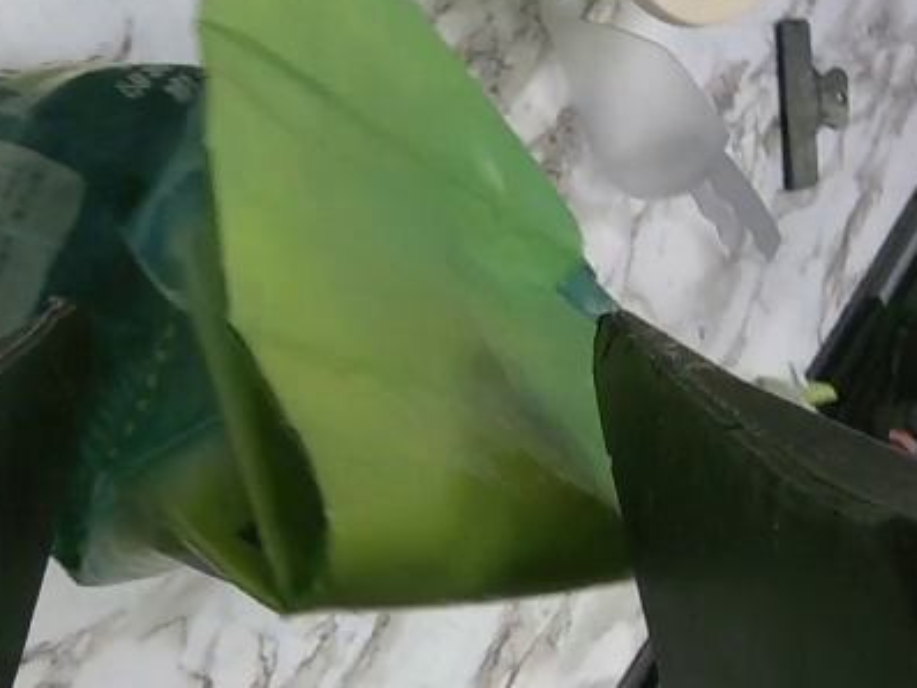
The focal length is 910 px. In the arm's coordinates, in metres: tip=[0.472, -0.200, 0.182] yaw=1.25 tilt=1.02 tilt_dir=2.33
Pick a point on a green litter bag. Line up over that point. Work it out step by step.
Green litter bag: pixel (317, 252)
Where the gripper would land: (37, 270)
Gap right in the image ≈ -0.018 m (measured parallel to the ground, though from here the point appears right of the landing spot)
Gap up in the image ≈ 0.015 m
Image right, in the arm's axes = (cos(yaw), sin(yaw)) = (cos(1.25), sin(1.25)) = (0.315, 0.949)
Image up, in the arm's axes = (-sin(yaw), cos(yaw)) = (-0.949, 0.315)
Move = gap right × image right + gap up × image up = -0.018 × (0.315, 0.949) + 0.015 × (-0.949, 0.315) = (-0.020, -0.012) m
Target = tip + move = (0.472, -0.200) + (-0.020, -0.012) = (0.452, -0.212) m
Length of the move = √((-0.020)² + (-0.012)²) = 0.023 m
Lined up before moving (within 0.02 m)? 0.023 ≥ 0.02, so no
